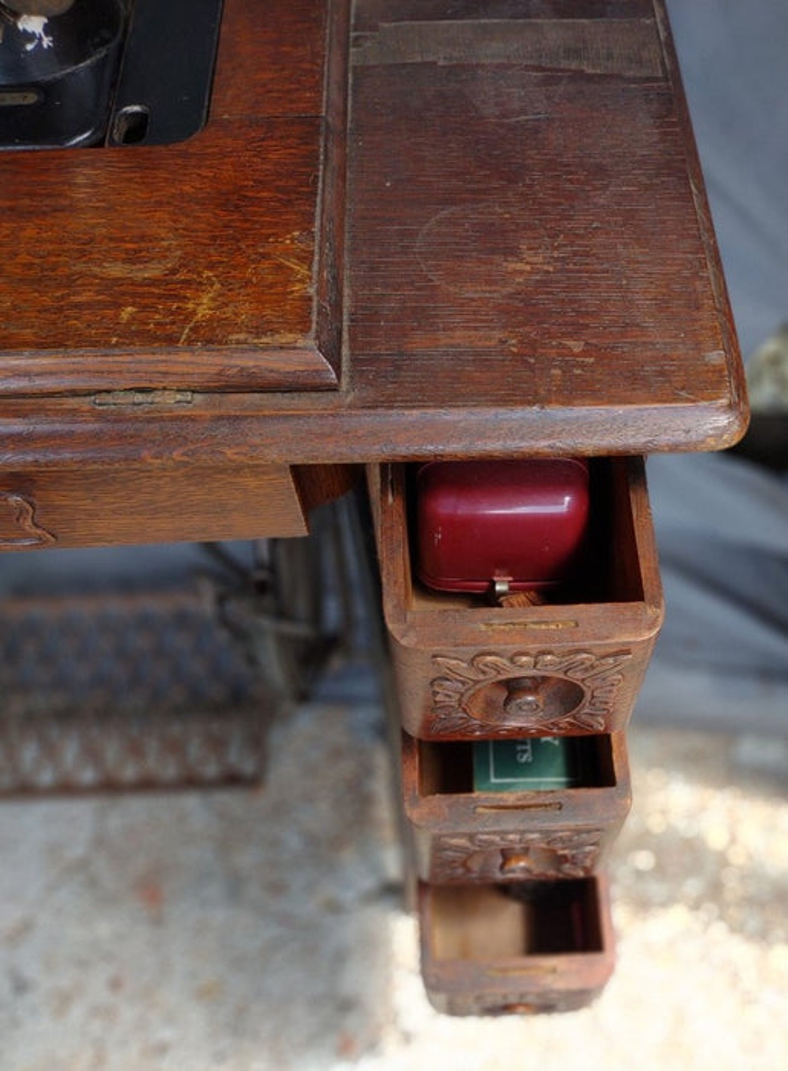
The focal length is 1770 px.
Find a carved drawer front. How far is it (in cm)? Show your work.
Position in the image: (528, 641)
Opposite edges: (394, 660), (660, 592)
Span in pixels = √((660 - 394)² + (660 - 592)²) = 275 px
True span ≈ 14.6 cm
Depth = focal length × true span / span in pixels = 1770 × 14.6 / 275 = 94.0 cm
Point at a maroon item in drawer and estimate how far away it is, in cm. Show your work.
Position in the image: (501, 522)
Opposite edges: (418, 536), (588, 508)
Span in pixels = √((588 - 418)² + (536 - 508)²) = 172 px
True span ≈ 9.3 cm
Depth = focal length × true span / span in pixels = 1770 × 9.3 / 172 = 95.7 cm
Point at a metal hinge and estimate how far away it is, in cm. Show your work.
Position in the image: (144, 398)
Opposite edges: (94, 398), (193, 397)
Span in pixels = √((193 - 94)² + (398 - 397)²) = 99 px
True span ≈ 5.0 cm
Depth = focal length × true span / span in pixels = 1770 × 5.0 / 99 = 89.4 cm
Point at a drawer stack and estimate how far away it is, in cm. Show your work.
Position in the image: (531, 701)
Opposite edges: (504, 1009), (595, 462)
Span in pixels = √((595 - 504)² + (1009 - 462)²) = 555 px
True span ≈ 32.0 cm
Depth = focal length × true span / span in pixels = 1770 × 32.0 / 555 = 102.1 cm
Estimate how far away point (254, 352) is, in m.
0.886
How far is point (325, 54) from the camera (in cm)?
100.2
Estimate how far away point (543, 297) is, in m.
0.917
